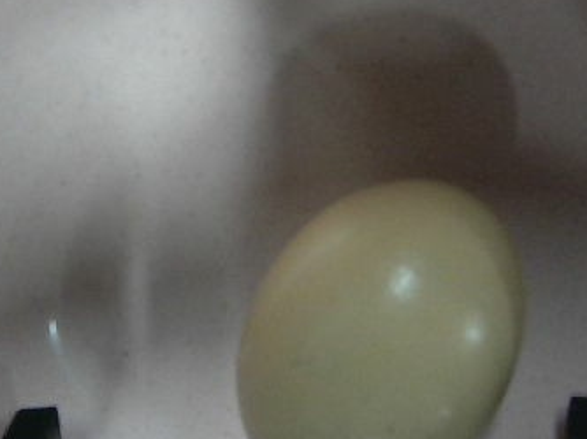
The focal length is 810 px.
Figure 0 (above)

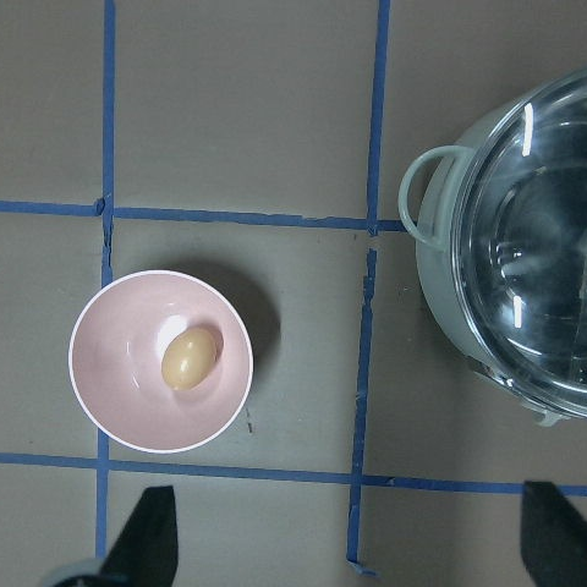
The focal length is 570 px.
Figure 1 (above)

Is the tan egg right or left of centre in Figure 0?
right
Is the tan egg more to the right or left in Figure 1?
left
